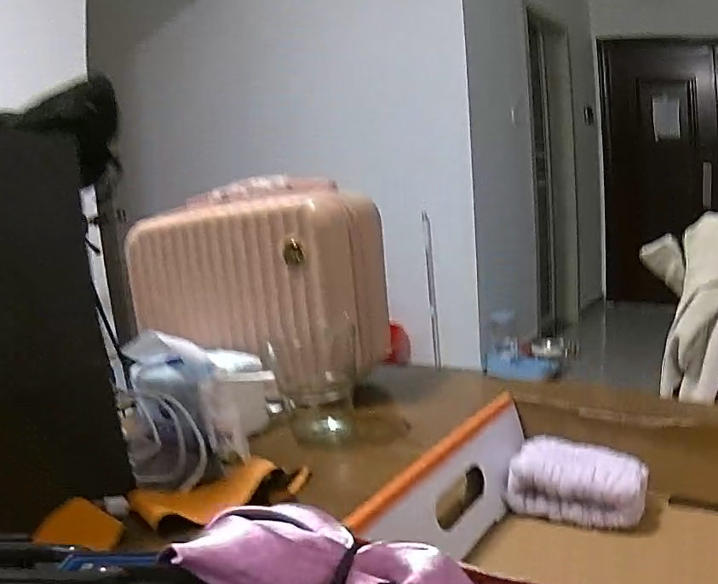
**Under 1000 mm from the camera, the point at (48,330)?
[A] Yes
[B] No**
A

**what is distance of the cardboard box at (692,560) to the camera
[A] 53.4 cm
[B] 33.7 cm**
B

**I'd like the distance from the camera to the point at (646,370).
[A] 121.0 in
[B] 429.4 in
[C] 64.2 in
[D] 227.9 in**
A

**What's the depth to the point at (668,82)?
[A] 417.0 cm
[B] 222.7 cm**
A

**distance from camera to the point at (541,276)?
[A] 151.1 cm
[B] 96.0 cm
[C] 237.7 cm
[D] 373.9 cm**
D

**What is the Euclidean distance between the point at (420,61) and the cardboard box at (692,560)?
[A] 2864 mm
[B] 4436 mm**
A

